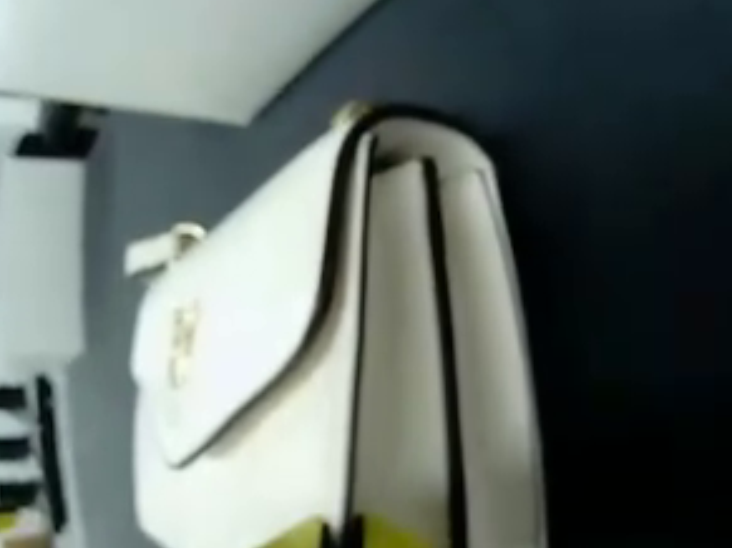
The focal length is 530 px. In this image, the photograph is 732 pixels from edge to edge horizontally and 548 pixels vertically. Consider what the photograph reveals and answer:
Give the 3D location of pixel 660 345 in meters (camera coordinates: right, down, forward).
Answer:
(0.070, 0.016, 0.112)

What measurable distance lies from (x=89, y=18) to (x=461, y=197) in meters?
0.16

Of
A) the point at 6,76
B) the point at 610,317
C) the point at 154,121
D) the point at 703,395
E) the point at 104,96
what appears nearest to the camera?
the point at 703,395

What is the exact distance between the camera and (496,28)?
6.09 inches

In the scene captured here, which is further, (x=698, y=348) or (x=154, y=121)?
(x=154, y=121)

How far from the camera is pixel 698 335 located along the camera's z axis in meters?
0.10

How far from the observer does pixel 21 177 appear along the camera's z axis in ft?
2.31

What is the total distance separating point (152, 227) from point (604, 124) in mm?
393

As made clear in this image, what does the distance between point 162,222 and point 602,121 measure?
36.2 centimetres

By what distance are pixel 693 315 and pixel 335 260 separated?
3.34 inches

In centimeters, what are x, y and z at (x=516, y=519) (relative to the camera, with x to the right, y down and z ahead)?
(3.9, 6.2, 12.3)

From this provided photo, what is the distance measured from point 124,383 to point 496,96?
1.579ft

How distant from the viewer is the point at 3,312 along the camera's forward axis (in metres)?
0.65

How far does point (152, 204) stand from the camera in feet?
1.43

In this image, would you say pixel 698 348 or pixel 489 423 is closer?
pixel 698 348

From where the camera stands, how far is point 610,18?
12.3cm

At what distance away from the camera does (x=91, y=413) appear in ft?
2.20

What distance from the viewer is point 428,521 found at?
4.60 inches

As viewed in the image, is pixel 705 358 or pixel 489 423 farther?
pixel 489 423

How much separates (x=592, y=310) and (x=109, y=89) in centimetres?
22.2

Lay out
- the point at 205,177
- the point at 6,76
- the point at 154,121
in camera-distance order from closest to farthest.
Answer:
the point at 6,76, the point at 205,177, the point at 154,121

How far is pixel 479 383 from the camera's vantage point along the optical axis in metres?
0.13

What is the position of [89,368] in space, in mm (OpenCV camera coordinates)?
(-391, 129, 678)
